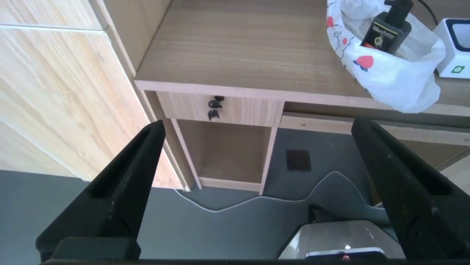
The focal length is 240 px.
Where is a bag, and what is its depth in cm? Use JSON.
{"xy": [395, 76], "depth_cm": 39.9}
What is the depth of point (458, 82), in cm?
49.1
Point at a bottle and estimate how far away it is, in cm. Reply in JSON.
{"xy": [389, 30], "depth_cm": 43.7}
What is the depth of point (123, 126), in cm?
64.8
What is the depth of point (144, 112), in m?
0.59
